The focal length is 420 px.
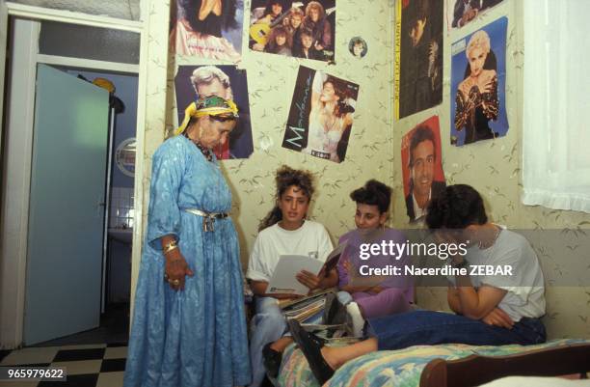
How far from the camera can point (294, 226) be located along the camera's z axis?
2.38m

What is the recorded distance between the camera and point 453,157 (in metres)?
2.22

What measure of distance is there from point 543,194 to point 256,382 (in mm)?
1430

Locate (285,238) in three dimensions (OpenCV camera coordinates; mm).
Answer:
(-50, 250, 2338)

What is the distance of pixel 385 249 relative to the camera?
2.21 metres

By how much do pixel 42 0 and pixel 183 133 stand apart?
124cm

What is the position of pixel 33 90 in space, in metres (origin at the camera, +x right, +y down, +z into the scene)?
(-1.78, -0.70, 2.89)

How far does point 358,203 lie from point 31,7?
6.81 ft

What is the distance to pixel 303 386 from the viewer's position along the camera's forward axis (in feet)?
4.97

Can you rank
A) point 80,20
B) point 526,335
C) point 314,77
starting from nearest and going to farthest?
point 526,335 → point 80,20 → point 314,77

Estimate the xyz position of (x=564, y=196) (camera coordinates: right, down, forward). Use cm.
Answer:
(93, 1, 146)

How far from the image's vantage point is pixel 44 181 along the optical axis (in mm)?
2967

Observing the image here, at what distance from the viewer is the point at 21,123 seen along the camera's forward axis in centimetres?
285

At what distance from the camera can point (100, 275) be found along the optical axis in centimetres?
347

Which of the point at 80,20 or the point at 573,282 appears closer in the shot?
the point at 573,282

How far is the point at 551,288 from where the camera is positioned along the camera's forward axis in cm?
162

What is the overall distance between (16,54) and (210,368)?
2495 mm

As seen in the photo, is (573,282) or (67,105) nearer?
(573,282)

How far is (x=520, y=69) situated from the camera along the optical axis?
5.86 feet

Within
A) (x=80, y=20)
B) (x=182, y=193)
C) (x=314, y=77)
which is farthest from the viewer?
(x=314, y=77)

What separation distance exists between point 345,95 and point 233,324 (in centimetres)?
170

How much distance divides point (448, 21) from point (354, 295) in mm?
1540
